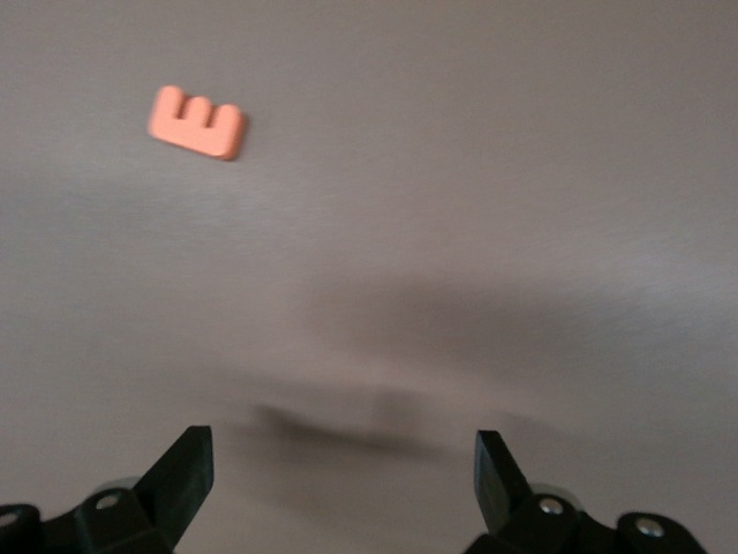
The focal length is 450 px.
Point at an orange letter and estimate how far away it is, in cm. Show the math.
Location: (196, 124)
Endpoints: (152, 108), (243, 137)
Size in pixels = √((243 - 152)² + (137 - 108)²) = 96 px
True size ≈ 3.6 cm
Depth = focal length × true size / size in pixels = 450 × 3.6 / 96 = 16.9 cm
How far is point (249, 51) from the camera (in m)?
0.174
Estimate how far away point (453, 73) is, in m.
0.172
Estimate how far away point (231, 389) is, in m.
0.182
